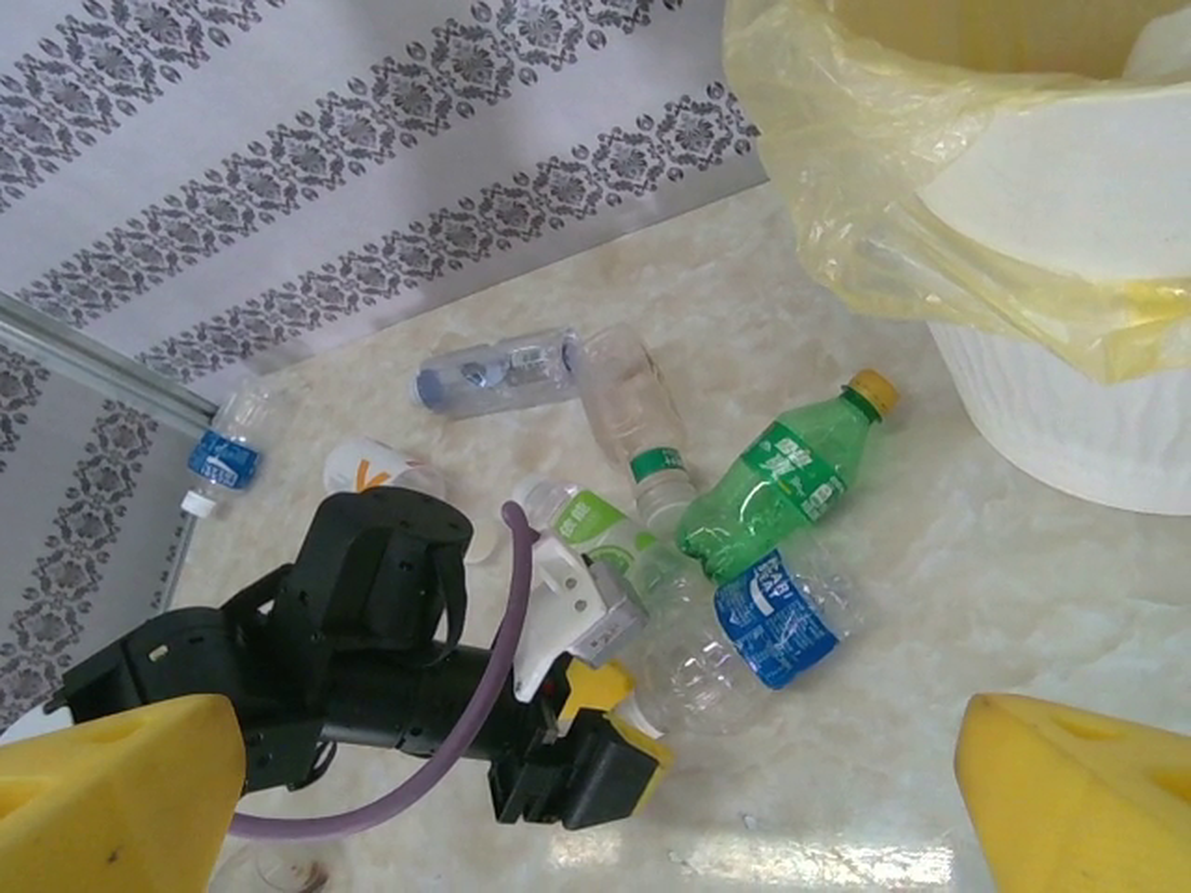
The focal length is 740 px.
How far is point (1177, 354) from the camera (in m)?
0.204
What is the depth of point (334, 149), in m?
0.612
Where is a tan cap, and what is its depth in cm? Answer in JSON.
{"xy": [866, 382], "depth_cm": 44.1}
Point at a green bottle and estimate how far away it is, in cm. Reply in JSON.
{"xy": [801, 466], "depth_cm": 42.7}
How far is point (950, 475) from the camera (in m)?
0.438
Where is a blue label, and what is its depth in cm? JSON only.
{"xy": [767, 614], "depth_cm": 39.5}
